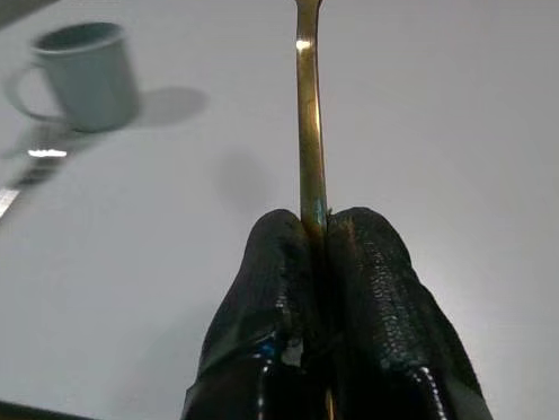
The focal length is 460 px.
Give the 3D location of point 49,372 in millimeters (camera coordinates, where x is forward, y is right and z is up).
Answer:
(253, -125, -87)

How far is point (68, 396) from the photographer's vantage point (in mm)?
241

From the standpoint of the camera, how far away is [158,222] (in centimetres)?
33.6

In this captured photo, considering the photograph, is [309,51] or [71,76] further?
[71,76]

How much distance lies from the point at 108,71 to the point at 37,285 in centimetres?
19.7

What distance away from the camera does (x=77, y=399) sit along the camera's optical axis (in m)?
0.240

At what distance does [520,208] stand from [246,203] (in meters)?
0.191

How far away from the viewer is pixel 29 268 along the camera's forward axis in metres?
0.311

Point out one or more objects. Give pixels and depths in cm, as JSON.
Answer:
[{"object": "golden spoon", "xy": [308, 61], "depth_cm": 12.0}]

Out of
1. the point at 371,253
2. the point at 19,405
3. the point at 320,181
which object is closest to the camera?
the point at 371,253

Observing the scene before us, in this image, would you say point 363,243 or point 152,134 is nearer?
point 363,243

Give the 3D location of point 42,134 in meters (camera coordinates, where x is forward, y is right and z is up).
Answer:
(0.442, -0.229, 0.073)

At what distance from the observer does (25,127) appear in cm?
45.6

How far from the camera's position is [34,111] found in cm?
47.7

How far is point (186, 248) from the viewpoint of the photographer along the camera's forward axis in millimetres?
313

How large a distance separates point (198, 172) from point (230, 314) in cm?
31.8

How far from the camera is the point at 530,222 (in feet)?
0.982

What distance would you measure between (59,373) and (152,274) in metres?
0.075
